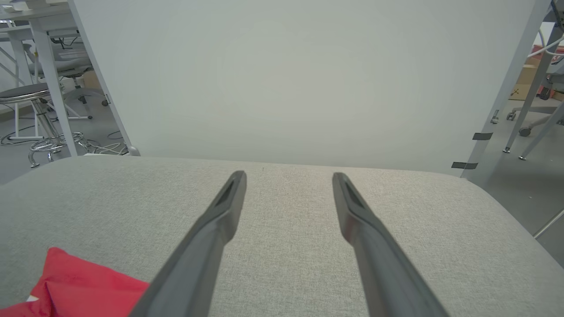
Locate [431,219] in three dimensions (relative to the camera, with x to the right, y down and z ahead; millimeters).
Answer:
(236, 100, 336)

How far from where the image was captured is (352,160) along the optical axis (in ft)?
2.242

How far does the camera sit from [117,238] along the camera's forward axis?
12.27 inches

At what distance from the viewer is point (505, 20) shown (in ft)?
1.398

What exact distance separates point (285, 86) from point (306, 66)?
0.077m

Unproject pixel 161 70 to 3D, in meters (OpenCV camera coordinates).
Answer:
(-0.374, -0.268, 0.668)

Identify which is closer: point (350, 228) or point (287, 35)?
point (350, 228)

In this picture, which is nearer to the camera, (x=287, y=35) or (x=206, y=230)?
(x=206, y=230)

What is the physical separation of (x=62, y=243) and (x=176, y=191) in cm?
17.5

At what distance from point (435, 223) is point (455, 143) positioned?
382mm

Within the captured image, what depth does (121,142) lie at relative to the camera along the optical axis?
1.548 meters

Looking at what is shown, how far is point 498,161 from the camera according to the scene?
136.1 centimetres

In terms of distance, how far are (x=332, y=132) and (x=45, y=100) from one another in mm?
1744

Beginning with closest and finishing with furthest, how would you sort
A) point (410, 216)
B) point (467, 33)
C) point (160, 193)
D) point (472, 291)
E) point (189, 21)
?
point (472, 291) → point (410, 216) → point (160, 193) → point (467, 33) → point (189, 21)

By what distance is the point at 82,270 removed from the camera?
0.809 feet

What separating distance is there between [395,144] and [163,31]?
736 millimetres

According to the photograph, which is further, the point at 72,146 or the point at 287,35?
the point at 72,146

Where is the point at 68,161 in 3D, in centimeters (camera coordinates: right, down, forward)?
(-56.8, 1.3, 55.7)

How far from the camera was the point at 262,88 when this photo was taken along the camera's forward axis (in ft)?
2.050

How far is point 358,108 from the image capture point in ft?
1.960

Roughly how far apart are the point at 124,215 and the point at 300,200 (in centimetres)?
29.4

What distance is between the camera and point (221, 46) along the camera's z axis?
23.14 inches

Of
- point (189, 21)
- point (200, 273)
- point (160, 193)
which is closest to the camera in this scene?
point (200, 273)
